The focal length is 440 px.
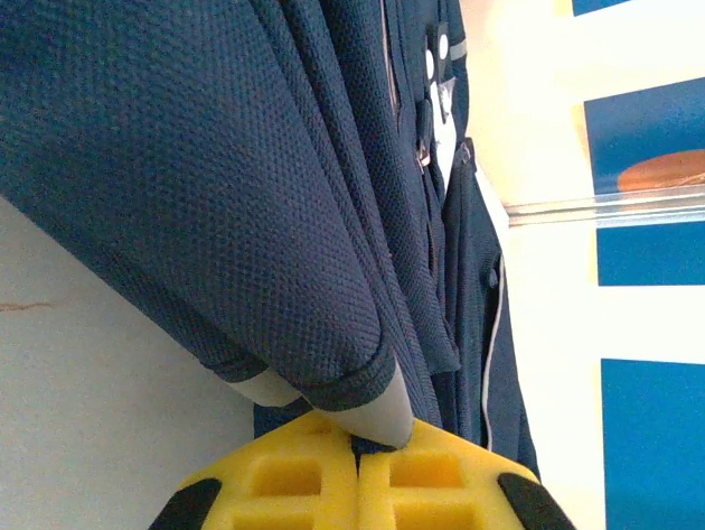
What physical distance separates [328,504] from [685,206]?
775mm

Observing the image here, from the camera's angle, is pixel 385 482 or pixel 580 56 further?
pixel 580 56

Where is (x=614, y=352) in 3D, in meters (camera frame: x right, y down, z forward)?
(0.392, 0.130, 0.651)

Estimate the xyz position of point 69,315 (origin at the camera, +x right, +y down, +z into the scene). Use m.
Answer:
(-0.087, 0.015, 0.134)

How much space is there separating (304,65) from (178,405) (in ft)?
0.444

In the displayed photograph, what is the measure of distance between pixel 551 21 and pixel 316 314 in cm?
44.1

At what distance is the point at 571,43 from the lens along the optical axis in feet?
1.351

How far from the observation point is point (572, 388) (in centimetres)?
66.5

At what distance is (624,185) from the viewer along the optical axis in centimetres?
64.9

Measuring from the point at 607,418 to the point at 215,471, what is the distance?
714 millimetres

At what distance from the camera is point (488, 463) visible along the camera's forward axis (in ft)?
0.218

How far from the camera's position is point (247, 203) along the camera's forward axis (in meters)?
0.056

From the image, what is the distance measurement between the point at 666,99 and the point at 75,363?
1.891ft

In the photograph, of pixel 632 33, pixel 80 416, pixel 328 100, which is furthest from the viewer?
pixel 632 33

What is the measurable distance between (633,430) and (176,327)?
0.725 meters

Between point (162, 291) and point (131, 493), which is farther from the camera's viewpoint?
point (131, 493)

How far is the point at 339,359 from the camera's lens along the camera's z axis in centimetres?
6.4

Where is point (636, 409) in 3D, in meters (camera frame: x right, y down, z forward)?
(0.403, 0.205, 0.619)

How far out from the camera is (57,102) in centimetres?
4.8

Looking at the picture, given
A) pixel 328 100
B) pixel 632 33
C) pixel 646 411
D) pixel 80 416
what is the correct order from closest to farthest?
pixel 328 100 < pixel 80 416 < pixel 632 33 < pixel 646 411

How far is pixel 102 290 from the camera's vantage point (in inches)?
5.62

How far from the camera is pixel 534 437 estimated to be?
66.9 cm

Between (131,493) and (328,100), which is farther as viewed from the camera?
(131,493)
